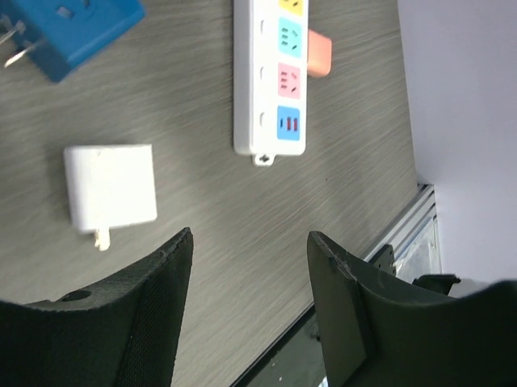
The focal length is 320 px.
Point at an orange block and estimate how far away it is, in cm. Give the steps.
Location: (320, 44)
Opposite edges: (319, 34), (319, 76)
Apparent size = 76 - 34 = 42 px
Physical size ≈ 4.4 cm
Depth = focal length · physical size / apparent size = 320 · 4.4 / 42 = 33.5 cm
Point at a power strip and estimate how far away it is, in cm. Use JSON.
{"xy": [270, 27], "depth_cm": 29.3}
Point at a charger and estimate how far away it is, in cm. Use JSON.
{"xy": [110, 179], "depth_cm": 21.2}
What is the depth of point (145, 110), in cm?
25.5
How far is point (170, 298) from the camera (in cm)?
10.5
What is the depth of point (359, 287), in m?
0.079
